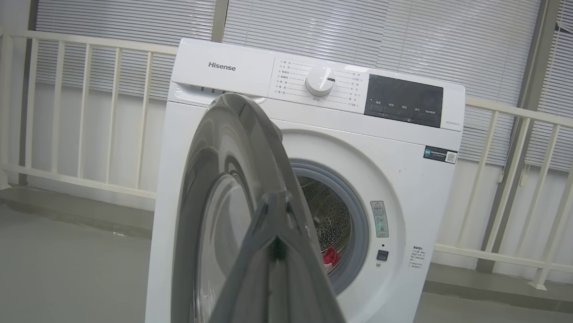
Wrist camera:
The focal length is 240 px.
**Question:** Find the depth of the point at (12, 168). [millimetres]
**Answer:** 1222 mm

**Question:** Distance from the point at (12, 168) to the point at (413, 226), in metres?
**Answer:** 1.959 m

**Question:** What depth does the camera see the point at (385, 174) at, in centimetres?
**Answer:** 47.6 cm

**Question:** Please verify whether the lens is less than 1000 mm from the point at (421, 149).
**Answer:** yes

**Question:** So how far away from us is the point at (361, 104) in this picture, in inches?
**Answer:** 18.7 in

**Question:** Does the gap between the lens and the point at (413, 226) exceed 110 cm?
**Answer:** no

